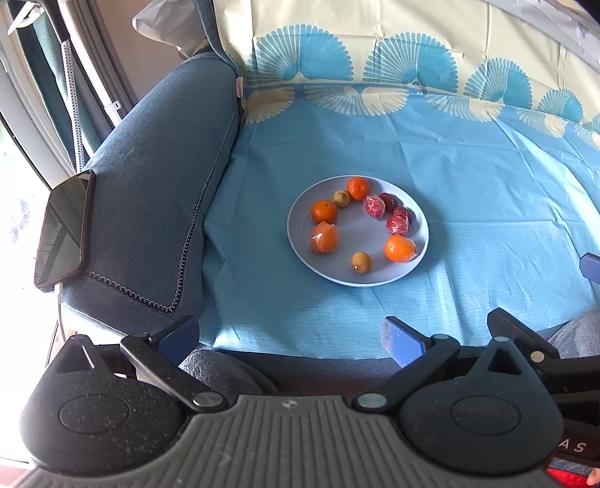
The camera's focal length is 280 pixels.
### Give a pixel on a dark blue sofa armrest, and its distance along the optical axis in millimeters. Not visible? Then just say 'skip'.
x=150, y=195, 310 mm

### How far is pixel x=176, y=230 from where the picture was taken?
340 mm

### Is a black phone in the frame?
Yes

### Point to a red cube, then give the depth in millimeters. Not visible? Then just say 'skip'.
skip

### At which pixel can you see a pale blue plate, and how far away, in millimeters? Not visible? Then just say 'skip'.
x=300, y=240, 370 mm

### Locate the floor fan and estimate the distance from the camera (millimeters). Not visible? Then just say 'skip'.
skip

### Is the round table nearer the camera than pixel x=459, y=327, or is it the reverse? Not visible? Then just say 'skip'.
skip

